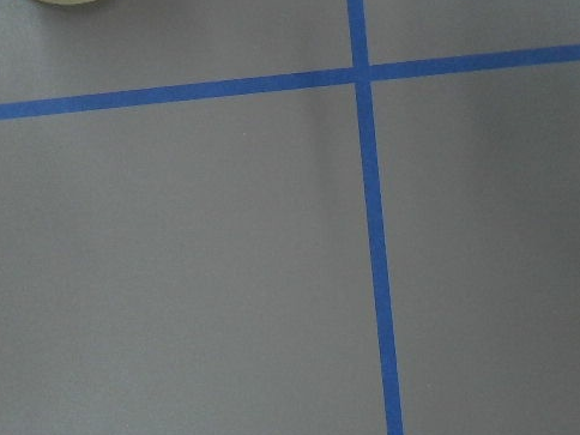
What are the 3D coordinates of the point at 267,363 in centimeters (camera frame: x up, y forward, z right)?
(-9.1, 34.5, -1.4)

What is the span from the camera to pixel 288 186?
1.136 feet

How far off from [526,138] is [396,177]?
82 millimetres

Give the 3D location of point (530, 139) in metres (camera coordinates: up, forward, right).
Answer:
(0.047, 0.338, 0.146)

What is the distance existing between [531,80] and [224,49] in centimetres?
18.8

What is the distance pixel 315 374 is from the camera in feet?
1.125

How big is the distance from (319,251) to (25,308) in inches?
7.46

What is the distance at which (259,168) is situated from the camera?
1.140ft

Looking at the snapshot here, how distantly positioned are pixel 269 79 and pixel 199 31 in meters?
0.052

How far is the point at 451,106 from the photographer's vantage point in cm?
34.2

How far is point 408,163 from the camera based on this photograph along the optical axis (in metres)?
0.342

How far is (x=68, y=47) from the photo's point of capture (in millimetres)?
356

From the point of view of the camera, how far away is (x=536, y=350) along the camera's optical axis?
335 millimetres

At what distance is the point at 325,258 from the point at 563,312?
0.489ft

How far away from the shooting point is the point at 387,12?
0.345m

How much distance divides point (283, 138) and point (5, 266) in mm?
194

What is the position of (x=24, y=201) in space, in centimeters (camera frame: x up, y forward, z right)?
(1.0, 35.6, -16.7)

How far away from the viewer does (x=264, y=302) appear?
34.6cm
